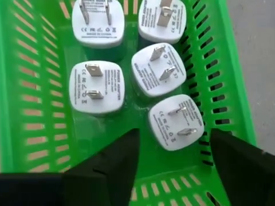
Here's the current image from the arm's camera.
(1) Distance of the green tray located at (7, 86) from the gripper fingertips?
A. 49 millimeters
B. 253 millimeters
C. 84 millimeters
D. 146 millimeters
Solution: C.
